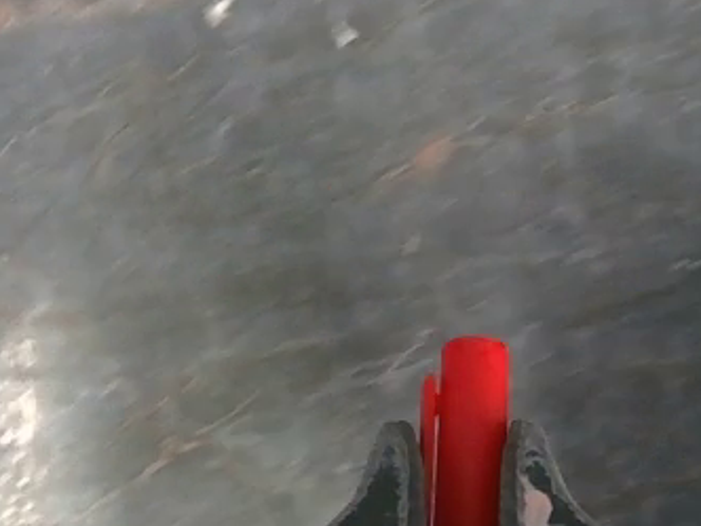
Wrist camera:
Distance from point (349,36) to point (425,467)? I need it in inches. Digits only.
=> 10.8
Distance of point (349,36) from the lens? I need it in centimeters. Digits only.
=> 36.7
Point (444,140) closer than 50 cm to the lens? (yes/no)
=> Yes
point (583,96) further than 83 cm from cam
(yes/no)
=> No
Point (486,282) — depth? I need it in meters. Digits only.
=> 0.377
